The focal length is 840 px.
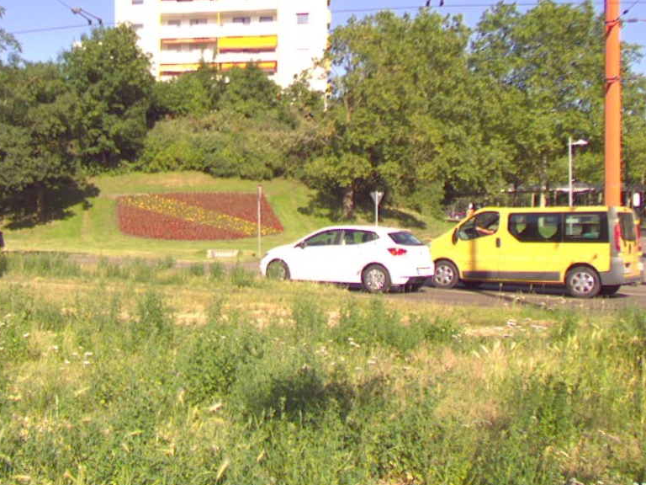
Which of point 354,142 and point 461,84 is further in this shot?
point 461,84

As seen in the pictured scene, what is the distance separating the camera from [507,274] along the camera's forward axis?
2019 centimetres

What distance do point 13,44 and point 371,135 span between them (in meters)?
26.3

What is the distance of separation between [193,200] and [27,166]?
11.1 metres

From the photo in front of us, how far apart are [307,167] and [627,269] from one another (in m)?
28.0

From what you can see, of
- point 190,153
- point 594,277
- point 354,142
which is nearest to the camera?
point 594,277

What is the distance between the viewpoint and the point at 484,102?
7158cm

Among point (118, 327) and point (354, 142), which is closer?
point (118, 327)

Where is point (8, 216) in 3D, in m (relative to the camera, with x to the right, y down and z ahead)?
(-18.38, -1.39, 47.08)

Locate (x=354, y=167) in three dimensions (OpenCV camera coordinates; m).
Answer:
(1.54, -3.85, 44.86)

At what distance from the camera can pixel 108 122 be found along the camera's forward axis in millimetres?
50787

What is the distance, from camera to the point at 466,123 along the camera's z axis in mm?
71582

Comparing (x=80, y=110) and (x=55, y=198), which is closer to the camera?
(x=80, y=110)

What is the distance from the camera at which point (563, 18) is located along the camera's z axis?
241 feet

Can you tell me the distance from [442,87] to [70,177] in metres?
38.3

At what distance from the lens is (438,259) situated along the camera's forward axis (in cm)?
1786

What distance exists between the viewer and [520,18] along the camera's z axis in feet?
253

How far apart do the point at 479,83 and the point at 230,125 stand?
25241mm

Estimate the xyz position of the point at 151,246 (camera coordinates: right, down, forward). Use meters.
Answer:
(-8.42, 0.22, 40.68)

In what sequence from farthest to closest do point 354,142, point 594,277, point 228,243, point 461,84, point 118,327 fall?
point 461,84 > point 354,142 > point 228,243 > point 594,277 > point 118,327

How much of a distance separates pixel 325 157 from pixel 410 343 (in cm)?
4540

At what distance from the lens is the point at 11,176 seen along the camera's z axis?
40500 mm

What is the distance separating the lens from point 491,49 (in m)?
78.5
